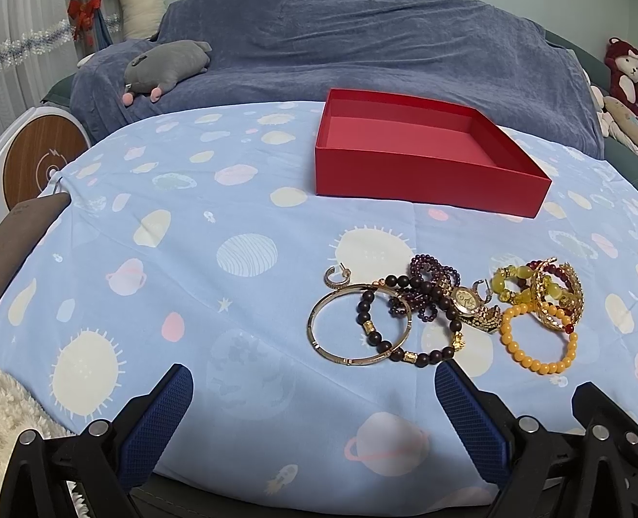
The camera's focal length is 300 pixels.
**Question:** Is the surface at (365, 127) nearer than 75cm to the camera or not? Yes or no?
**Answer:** Yes

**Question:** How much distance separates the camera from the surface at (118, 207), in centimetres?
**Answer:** The camera is 27.4cm from the surface at (118, 207).

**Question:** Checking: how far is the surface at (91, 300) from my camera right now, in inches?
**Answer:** Roughly 7.2in from the viewpoint.

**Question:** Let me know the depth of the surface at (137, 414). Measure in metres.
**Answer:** Its depth is about 0.067m.

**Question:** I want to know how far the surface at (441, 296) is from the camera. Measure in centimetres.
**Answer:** Depth: 17.2cm.

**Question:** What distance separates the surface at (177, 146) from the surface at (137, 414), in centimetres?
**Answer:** Around 41.0cm.

